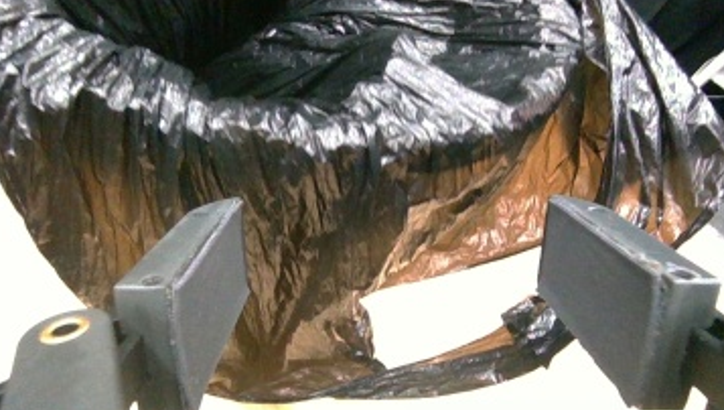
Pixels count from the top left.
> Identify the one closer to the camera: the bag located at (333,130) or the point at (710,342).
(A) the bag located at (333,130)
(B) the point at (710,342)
B
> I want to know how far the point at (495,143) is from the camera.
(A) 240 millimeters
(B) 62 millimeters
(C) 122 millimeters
C
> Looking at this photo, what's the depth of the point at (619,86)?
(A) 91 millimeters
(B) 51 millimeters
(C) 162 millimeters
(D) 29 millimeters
C
